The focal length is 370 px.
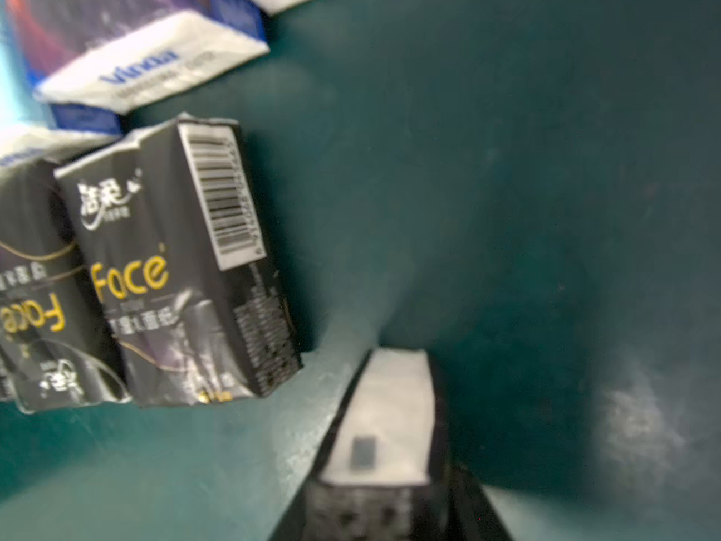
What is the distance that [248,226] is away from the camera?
0.314 ft

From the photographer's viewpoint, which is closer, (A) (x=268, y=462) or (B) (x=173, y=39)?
(B) (x=173, y=39)

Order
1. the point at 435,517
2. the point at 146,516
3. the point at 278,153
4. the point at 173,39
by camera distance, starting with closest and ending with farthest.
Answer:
the point at 435,517, the point at 173,39, the point at 278,153, the point at 146,516

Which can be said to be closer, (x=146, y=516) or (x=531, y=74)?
(x=531, y=74)

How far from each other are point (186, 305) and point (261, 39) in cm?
6.1

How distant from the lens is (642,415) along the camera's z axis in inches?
3.23

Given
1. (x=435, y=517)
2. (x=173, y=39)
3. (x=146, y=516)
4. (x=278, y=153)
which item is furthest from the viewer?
(x=146, y=516)

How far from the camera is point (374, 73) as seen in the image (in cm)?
9.0

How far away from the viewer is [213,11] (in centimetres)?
7.8

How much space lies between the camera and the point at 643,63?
2.85 inches

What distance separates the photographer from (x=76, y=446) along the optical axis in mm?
152

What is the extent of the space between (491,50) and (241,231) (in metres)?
0.068

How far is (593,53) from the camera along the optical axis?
75 mm

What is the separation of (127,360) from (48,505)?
12.3 cm

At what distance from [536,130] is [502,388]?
0.057 m

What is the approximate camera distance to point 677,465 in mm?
81

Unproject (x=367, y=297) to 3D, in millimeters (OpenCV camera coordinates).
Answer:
(2, 7, 100)

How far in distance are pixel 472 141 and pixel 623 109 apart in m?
0.030

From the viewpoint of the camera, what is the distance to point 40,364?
0.110 metres

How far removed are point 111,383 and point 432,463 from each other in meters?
0.092

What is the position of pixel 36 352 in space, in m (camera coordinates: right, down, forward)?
(-0.092, 0.022, 0.110)

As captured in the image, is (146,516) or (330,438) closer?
(330,438)

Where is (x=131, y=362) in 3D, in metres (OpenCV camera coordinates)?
(-0.059, 0.022, 0.099)
